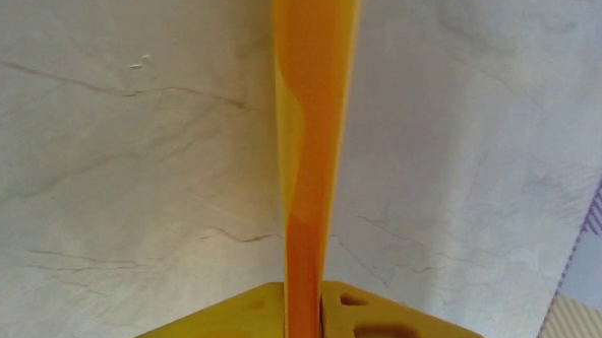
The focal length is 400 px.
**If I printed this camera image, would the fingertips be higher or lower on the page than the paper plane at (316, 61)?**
lower

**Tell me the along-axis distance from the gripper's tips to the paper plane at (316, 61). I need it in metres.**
0.09

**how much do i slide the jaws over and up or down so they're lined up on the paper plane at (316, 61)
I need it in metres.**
right 0.01, up 0.04

